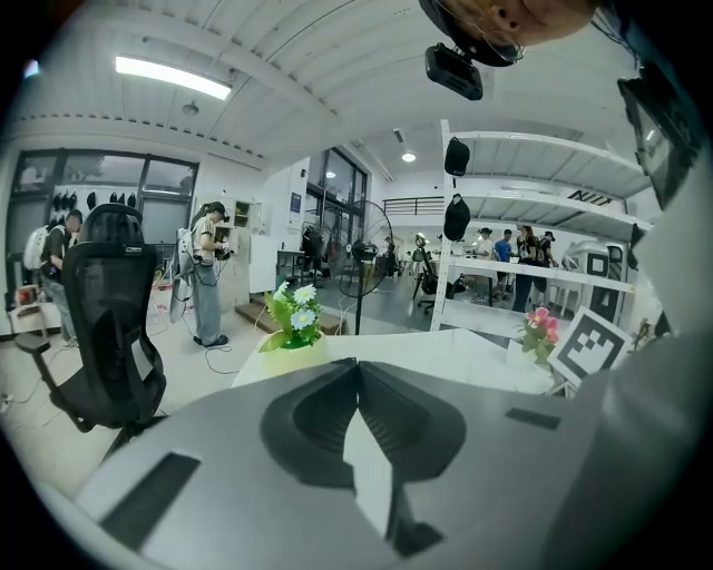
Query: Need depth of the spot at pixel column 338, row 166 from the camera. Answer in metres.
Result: roughly 5.18 m
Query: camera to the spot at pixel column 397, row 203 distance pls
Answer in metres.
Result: roughly 7.02 m
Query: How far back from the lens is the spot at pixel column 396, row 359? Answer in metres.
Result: roughly 0.37 m
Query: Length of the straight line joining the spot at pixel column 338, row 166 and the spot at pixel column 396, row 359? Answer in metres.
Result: roughly 6.46 m
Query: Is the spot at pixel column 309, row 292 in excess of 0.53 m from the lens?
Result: no
